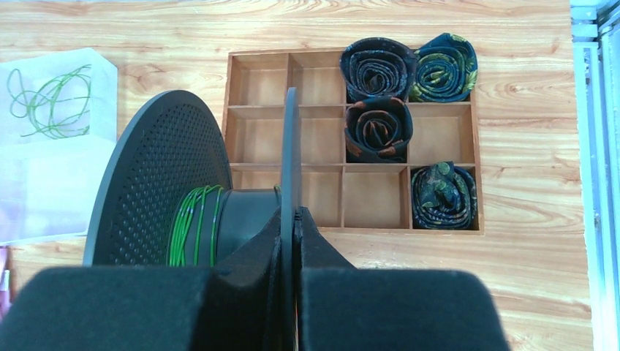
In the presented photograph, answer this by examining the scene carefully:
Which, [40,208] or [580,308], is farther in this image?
[40,208]

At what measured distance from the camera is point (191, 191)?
169mm

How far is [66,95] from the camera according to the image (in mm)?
536

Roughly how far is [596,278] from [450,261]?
0.191 meters

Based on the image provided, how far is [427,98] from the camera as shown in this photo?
0.414 meters

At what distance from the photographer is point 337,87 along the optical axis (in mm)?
486

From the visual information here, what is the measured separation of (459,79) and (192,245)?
16.17 inches

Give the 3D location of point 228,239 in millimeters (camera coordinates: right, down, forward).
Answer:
(-39, 33, 155)

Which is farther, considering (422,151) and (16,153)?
(16,153)

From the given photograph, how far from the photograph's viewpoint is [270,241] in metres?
0.099

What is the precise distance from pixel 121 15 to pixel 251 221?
59.6 centimetres

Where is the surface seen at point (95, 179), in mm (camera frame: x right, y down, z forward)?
(-344, 10, 506)

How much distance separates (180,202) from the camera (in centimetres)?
16.0

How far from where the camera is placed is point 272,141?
1.579ft

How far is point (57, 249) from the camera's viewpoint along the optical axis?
1.611 feet

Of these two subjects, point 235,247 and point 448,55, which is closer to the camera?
point 235,247

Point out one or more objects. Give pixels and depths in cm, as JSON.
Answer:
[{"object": "black spool", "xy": [157, 183], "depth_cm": 14.0}]

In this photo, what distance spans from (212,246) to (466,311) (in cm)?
13.8
